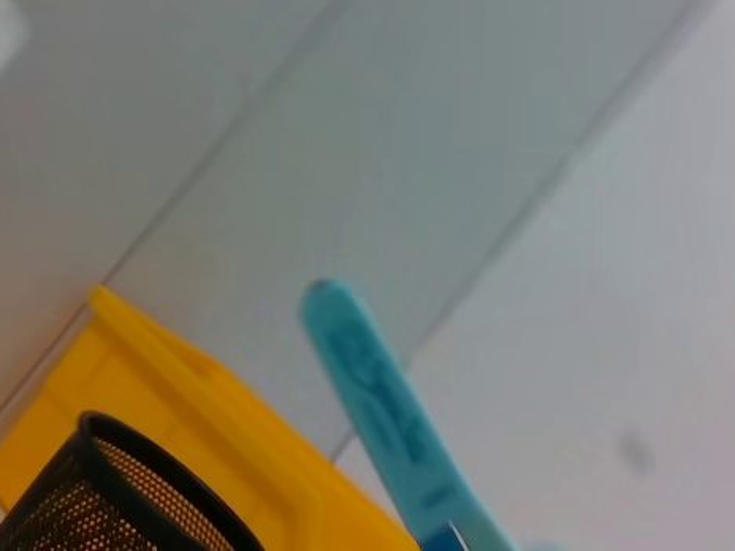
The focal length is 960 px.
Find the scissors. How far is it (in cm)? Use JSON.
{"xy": [377, 406], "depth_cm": 23.8}
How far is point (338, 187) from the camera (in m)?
0.673
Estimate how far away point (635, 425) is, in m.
0.789
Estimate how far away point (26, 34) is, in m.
0.449
